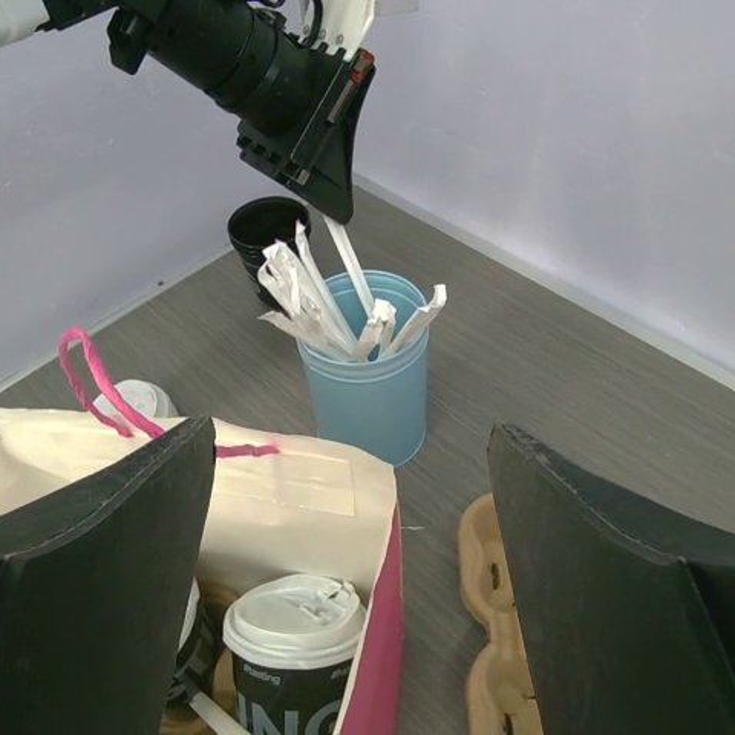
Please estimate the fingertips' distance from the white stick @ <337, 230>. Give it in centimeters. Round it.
About 35 cm straight-line.

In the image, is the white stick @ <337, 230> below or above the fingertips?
The white stick @ <337, 230> appears above the fingertips in the image.

